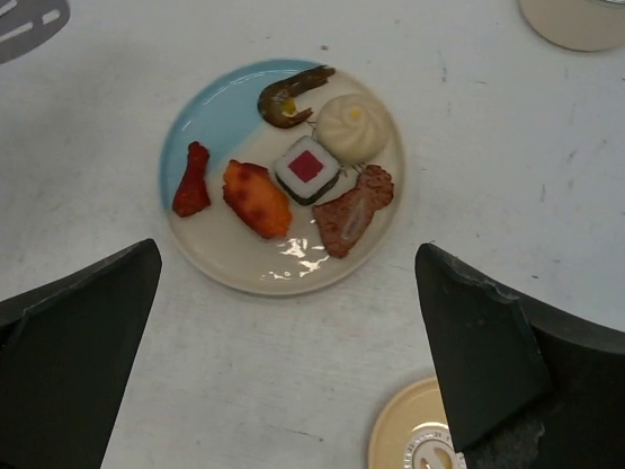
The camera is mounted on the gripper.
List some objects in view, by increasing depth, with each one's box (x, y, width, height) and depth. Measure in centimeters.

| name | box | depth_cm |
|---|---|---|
| beige round lid | [368, 378, 98, 91] | 30.2 |
| sushi roll | [274, 136, 67, 69] | 34.2 |
| brown meat slice | [313, 165, 81, 93] | 34.4 |
| orange roasted chicken wing | [223, 160, 69, 79] | 34.6 |
| brown shrimp | [258, 65, 78, 64] | 38.0 |
| blue and white plate | [160, 60, 245, 235] | 39.0 |

